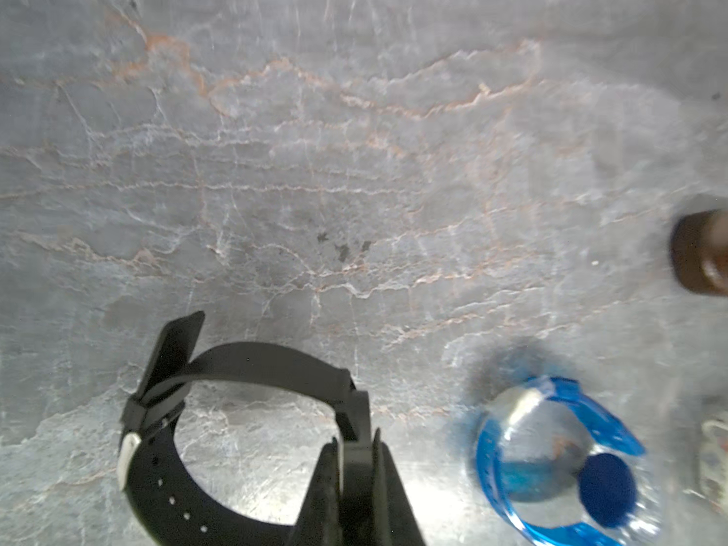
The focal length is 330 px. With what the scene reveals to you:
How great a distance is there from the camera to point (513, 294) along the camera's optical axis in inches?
6.76

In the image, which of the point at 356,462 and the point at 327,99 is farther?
the point at 327,99

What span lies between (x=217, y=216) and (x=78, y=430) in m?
0.092

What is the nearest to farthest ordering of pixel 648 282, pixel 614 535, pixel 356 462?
1. pixel 356 462
2. pixel 614 535
3. pixel 648 282

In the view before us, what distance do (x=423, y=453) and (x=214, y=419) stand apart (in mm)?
95

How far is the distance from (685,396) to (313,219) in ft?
0.775

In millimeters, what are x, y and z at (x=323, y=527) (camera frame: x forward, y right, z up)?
(63, -8, -45)

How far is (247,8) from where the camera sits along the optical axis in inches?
5.54

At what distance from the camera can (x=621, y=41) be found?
0.640 feet

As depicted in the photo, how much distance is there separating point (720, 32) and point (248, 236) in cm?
31.3

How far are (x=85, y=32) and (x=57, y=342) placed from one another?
11.3cm

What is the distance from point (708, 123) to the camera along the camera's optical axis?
210 millimetres

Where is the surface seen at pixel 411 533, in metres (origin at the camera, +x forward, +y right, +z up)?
(0.062, 0.009, -0.045)

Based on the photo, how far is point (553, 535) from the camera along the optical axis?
0.492 ft

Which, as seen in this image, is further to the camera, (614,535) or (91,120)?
(614,535)

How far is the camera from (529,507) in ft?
0.562

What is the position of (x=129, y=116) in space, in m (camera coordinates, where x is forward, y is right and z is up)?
(0.128, -0.094, 0.059)

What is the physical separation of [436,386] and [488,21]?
177mm

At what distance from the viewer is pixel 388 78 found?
0.515 feet

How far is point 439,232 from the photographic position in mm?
162

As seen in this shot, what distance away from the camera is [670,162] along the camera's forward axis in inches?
7.94

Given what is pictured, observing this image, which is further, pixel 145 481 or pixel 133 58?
pixel 133 58

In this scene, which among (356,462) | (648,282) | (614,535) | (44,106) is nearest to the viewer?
(356,462)
